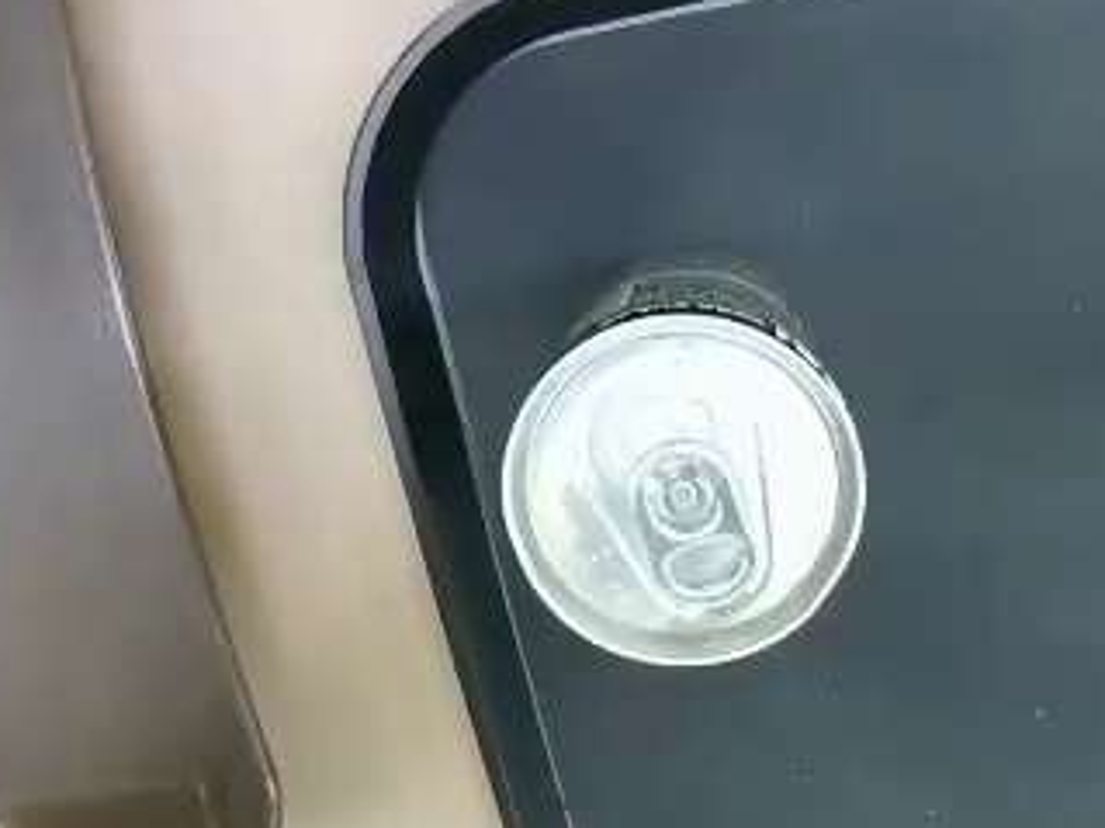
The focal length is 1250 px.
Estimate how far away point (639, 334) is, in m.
0.17
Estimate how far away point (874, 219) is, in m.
0.27
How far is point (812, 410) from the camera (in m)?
0.18
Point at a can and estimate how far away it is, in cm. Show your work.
Location: (687, 479)
Edge pixels: (553, 612), (810, 355)
Apparent size = sqrt((810 - 553)**2 + (612 - 355)**2) = 363 px
True size ~ 5.3 cm
Distance = focal length * true size / apparent size = 1250 * 5.3 / 363 = 18.3 cm
